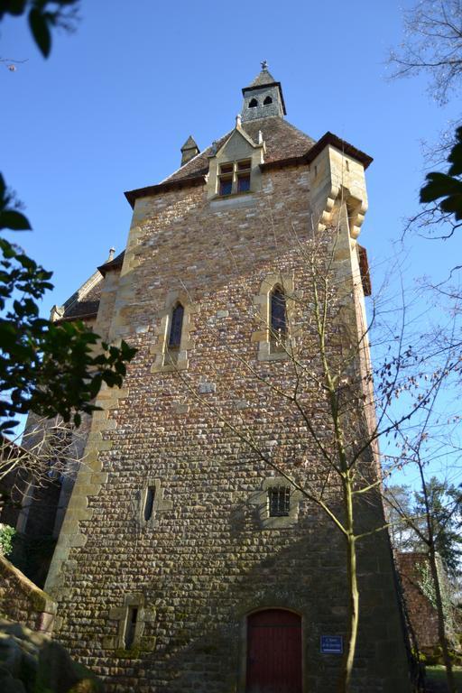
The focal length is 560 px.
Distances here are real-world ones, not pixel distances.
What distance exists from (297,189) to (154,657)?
992 cm

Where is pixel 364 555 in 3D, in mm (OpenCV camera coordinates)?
(1978, 3104, 8367)

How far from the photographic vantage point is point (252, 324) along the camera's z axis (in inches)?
450

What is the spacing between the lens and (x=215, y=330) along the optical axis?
11664 millimetres

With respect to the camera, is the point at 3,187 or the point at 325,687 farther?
the point at 325,687

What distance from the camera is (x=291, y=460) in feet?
31.3

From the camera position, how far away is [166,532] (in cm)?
968

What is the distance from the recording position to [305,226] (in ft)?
40.4

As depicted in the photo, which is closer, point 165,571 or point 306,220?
point 165,571

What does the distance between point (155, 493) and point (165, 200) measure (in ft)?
25.7

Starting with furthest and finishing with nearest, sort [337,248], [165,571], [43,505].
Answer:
[43,505]
[337,248]
[165,571]

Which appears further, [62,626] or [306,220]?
[306,220]

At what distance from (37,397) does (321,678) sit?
20.1 feet

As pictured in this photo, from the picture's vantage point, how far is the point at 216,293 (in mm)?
12203

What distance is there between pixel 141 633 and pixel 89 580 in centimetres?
137

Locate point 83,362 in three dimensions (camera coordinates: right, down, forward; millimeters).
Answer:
(-1004, 107, 3830)

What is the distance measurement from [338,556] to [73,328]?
631cm

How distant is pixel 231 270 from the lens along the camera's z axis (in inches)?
487

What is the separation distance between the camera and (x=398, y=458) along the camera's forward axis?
24.6 feet

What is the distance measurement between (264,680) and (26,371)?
6.55 meters

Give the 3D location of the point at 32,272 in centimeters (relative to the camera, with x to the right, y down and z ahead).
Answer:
(-153, -57, 436)

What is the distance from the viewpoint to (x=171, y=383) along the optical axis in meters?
11.3

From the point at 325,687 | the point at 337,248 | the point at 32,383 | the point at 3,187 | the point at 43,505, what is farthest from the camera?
the point at 43,505
